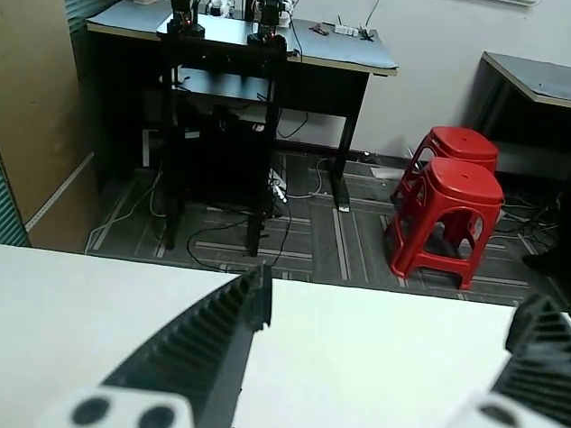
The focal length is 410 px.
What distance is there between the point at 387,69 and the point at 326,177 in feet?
2.532

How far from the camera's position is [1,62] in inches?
42.04

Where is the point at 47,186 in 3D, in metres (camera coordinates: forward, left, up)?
(1.364, 0.786, 0.089)

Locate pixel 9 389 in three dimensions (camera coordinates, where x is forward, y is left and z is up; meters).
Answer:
(0.422, 0.285, -0.182)

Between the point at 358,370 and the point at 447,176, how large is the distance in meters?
1.273

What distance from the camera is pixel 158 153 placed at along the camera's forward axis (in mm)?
2090

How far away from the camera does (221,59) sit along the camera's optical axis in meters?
1.383

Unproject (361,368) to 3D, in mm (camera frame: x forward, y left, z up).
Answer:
(497, -93, -189)

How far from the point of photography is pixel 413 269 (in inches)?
68.93

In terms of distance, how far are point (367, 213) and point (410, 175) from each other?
0.299m

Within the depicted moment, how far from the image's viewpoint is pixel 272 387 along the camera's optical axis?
0.464 metres

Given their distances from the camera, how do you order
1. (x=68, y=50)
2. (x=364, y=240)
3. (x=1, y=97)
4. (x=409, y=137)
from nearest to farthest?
(x=1, y=97) < (x=68, y=50) < (x=364, y=240) < (x=409, y=137)

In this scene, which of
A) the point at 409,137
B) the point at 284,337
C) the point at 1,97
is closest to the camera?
the point at 284,337

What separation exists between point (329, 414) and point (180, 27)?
1083 mm

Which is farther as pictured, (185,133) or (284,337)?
(185,133)

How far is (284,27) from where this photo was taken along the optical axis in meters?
1.464

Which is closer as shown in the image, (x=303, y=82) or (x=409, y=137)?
(x=303, y=82)

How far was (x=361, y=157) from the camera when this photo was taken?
2406 mm

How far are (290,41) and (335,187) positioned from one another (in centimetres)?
77.8

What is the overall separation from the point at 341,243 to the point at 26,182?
1205 mm

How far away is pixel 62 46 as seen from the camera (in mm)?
1365

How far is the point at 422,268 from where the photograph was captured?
176.8 cm

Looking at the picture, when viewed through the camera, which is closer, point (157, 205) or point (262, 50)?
point (262, 50)
